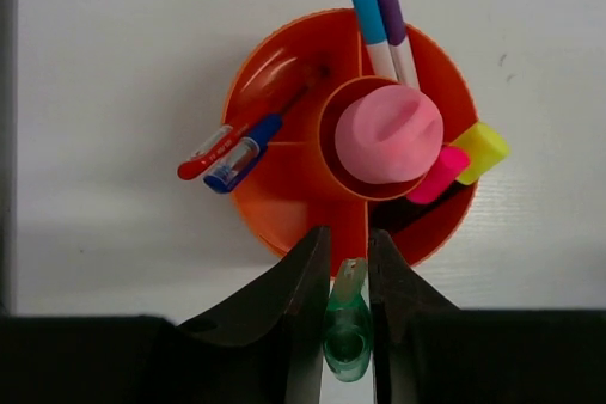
To look directly at the yellow cap at pixel (484, 145), should a person facing the camera head-on turn right or left?
Left.
Which way should the camera pan to push the yellow cap at pixel (484, 145) out of the frame as quickly as possible: right or left?
Left.
